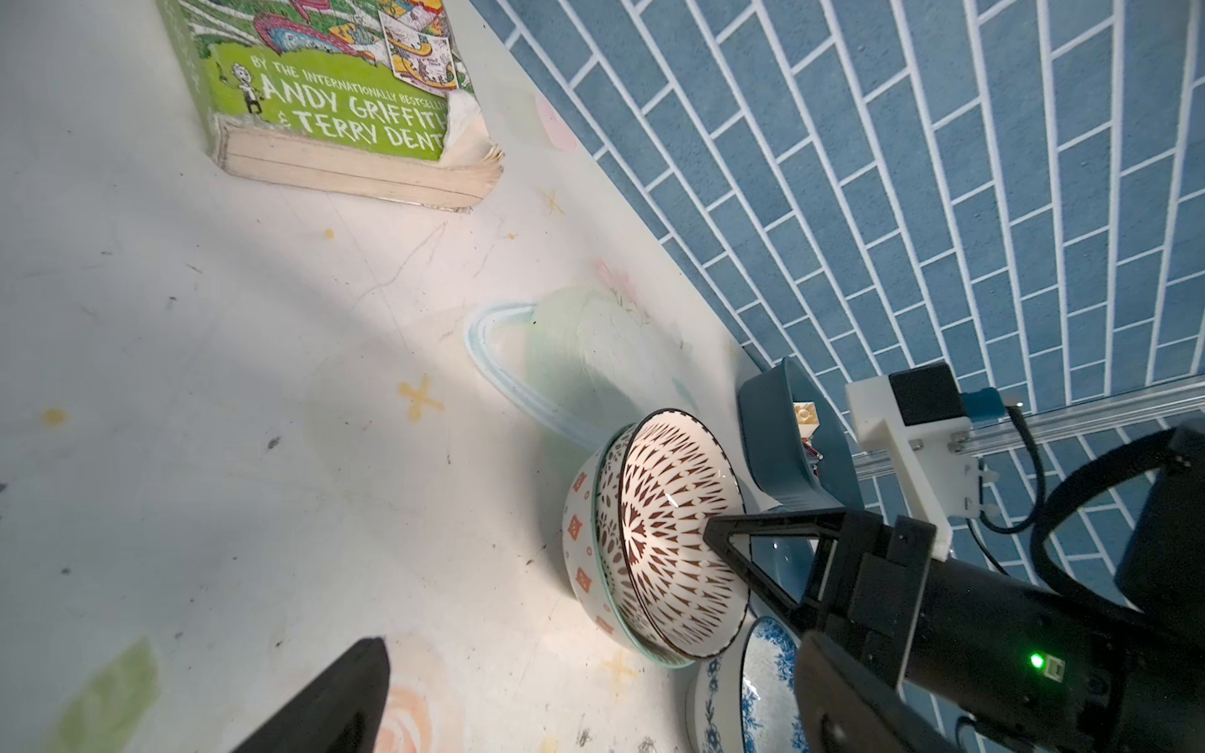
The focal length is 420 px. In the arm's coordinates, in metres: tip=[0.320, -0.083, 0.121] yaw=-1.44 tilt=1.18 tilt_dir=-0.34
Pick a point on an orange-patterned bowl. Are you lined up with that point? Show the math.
Orange-patterned bowl: at (578, 553)
Spot straight below the gripper: (370, 646)
Error right in the picture ≈ 0.068 m
Error up in the picture ≈ 0.035 m
Picture right, in the arm's axes = (cos(yaw), sin(yaw)) = (cos(-1.44), sin(-1.44)) = (0.130, -0.991)
Picture up, in the arm's axes = (-sin(yaw), cos(yaw)) = (0.991, 0.130)
Move = error right · picture right + error up · picture up = 0.068 · (0.130, -0.991) + 0.035 · (0.991, 0.130) = (0.044, -0.063) m
Target = tip + move = (0.320, -0.083) + (0.044, -0.063) = (0.364, -0.146) m
Length of the move = √(0.044² + (-0.063)²) = 0.077 m
Lined up (within 0.02 m)? 0.077 ≥ 0.02, so no
